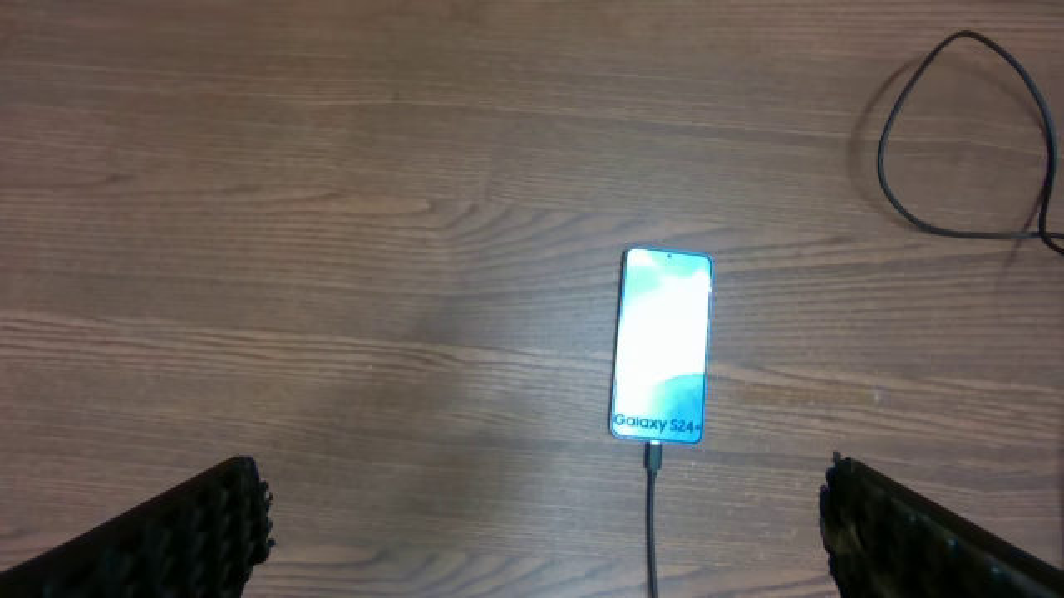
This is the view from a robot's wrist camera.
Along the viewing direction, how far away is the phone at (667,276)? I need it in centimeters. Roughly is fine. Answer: I'd say 45 cm.
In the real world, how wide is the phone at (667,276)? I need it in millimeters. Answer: I'd put it at 74 mm.
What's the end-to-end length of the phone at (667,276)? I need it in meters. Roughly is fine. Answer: About 0.15 m, I think.
